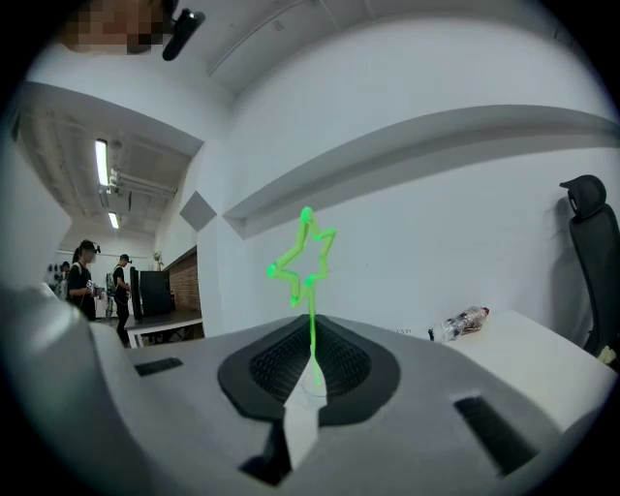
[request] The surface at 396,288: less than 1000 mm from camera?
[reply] Yes
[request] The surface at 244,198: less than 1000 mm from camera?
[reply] Yes
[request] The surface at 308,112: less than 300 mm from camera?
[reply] No
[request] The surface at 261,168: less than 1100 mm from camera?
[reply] Yes
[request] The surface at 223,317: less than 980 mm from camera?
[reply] Yes
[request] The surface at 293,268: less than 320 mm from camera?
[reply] No
